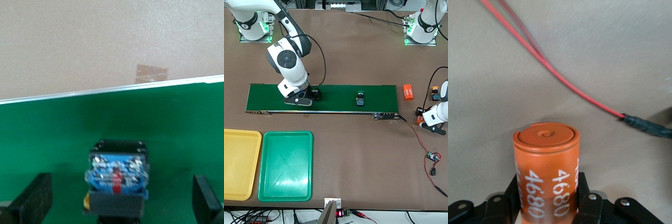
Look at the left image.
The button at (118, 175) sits 0.030 meters from the gripper's fingertips.
